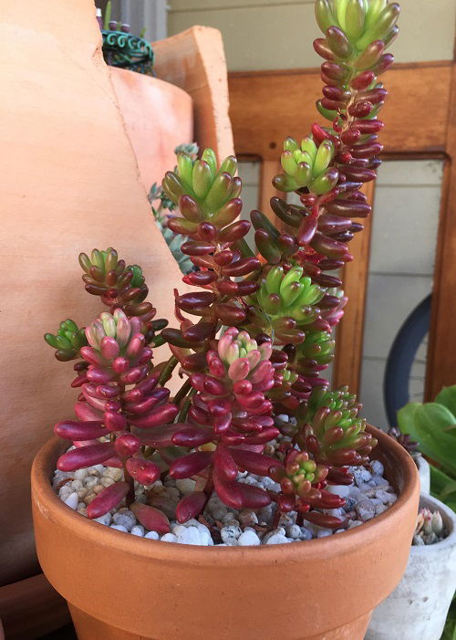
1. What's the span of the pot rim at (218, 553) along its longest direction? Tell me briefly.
Around 5.5 in, longest side.
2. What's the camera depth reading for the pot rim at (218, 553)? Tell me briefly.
Depth: 13.7 in.
